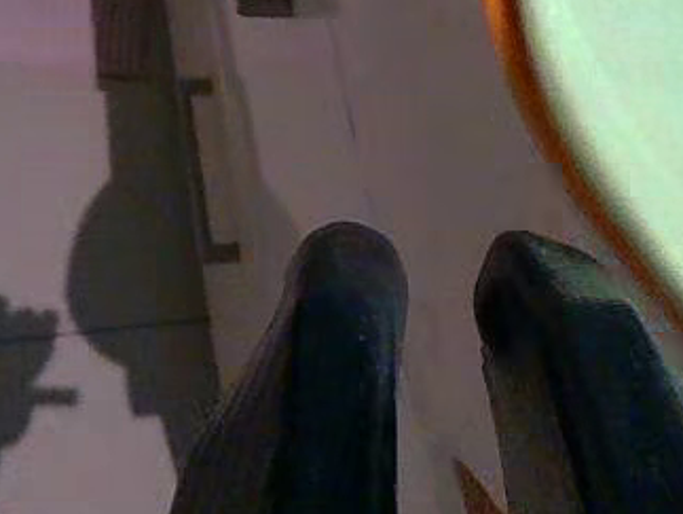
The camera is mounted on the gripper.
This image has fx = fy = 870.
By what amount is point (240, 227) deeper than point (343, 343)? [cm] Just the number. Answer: 60.0
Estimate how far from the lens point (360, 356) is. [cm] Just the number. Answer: 7.7
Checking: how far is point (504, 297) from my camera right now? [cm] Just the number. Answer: 8.9
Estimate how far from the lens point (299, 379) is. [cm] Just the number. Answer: 7.2
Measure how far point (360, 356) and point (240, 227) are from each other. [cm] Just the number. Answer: 60.8
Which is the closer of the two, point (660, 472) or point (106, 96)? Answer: point (660, 472)
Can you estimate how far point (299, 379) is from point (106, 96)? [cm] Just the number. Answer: 103.0
